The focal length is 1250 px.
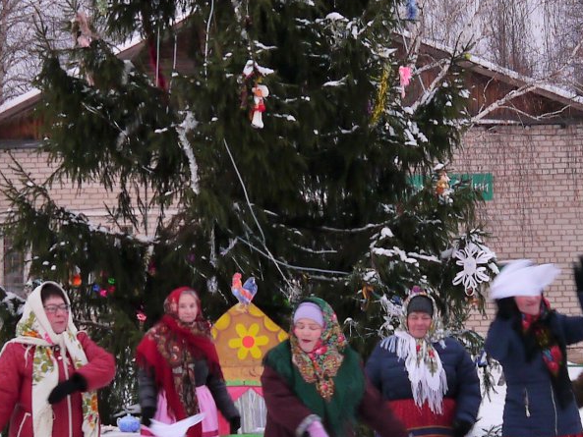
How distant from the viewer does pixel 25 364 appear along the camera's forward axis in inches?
257

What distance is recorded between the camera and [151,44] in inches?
441

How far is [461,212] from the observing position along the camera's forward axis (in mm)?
10824

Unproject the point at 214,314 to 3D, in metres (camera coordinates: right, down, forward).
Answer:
(-0.64, 0.81, 10.62)

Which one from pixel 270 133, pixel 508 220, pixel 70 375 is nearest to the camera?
pixel 70 375

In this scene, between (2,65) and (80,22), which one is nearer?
(80,22)

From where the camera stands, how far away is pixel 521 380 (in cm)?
693

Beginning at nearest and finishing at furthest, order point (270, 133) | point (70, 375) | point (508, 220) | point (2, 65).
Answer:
point (70, 375) < point (270, 133) < point (508, 220) < point (2, 65)

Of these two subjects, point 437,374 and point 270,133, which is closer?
point 437,374

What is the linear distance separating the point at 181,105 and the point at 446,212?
8.01 feet

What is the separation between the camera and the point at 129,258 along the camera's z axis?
1088cm

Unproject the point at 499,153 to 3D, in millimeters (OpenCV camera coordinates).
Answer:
(3075, -956, 18284)

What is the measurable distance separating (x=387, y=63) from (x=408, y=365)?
371 centimetres

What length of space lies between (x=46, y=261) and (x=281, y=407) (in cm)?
494

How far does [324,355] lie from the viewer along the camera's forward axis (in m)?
6.31

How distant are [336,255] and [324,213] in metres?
0.45

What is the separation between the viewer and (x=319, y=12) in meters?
10.7

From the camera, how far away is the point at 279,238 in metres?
10.6

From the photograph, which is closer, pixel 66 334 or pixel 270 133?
pixel 66 334

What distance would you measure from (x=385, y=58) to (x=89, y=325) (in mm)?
3440

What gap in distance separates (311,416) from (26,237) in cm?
515

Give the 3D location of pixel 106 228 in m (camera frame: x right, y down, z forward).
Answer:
(-1.69, 0.09, 11.73)

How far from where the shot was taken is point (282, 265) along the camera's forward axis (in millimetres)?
10507
